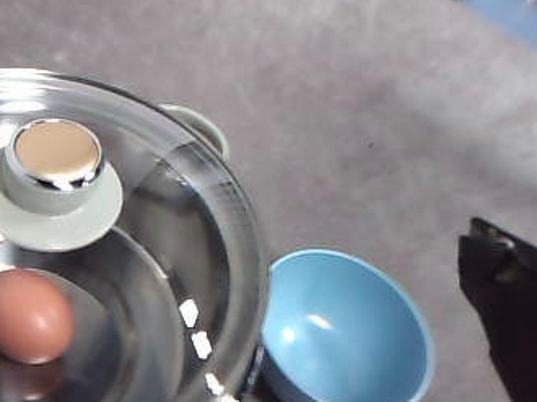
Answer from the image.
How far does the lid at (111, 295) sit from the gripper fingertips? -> approx. 0.363 m
